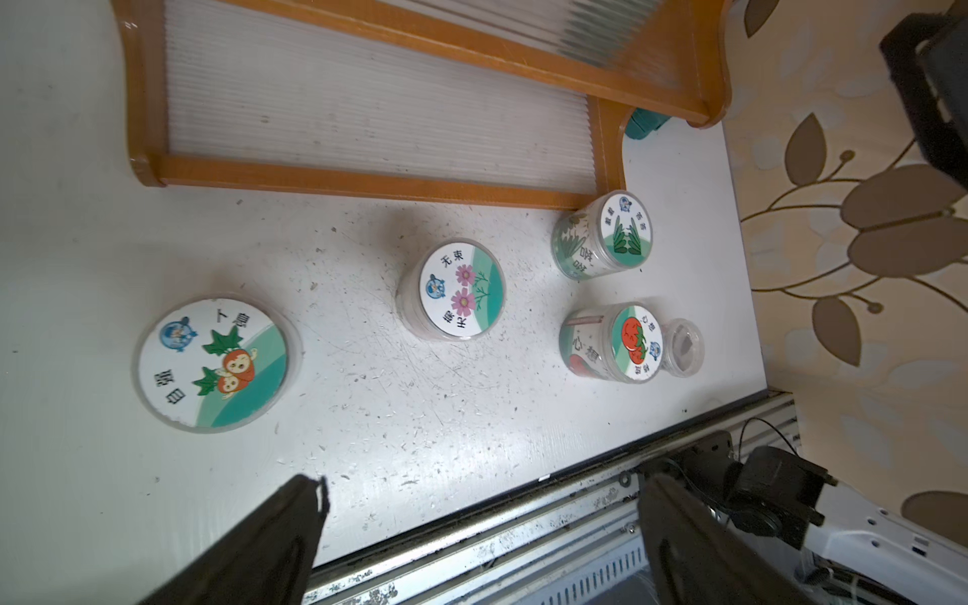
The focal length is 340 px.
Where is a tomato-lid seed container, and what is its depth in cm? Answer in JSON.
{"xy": [610, 339], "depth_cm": 34.5}
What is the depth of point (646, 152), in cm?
52.7
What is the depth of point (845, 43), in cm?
54.0
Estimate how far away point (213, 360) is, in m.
0.211
